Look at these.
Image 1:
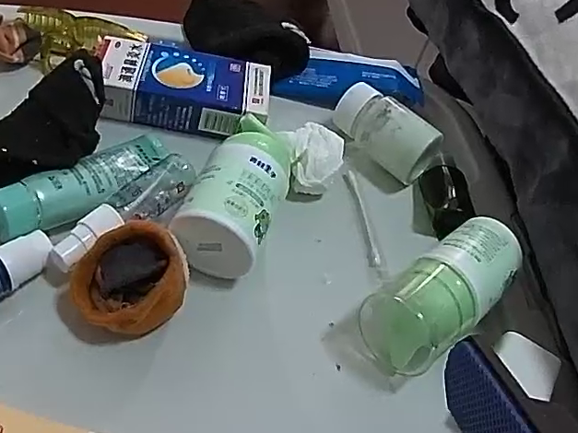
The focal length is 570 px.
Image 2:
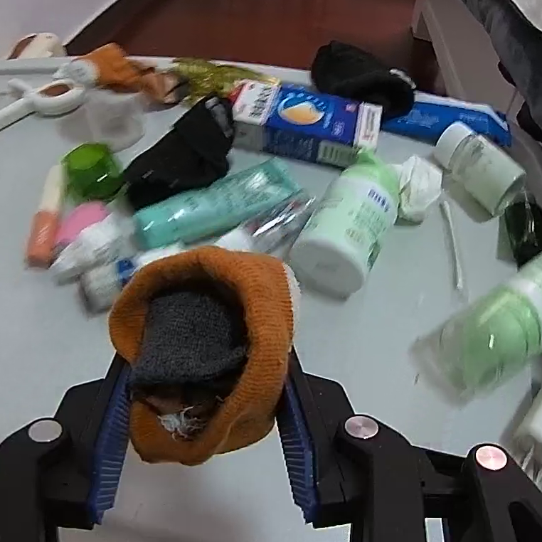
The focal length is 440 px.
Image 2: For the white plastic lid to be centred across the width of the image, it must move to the left.
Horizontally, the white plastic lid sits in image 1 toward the left.
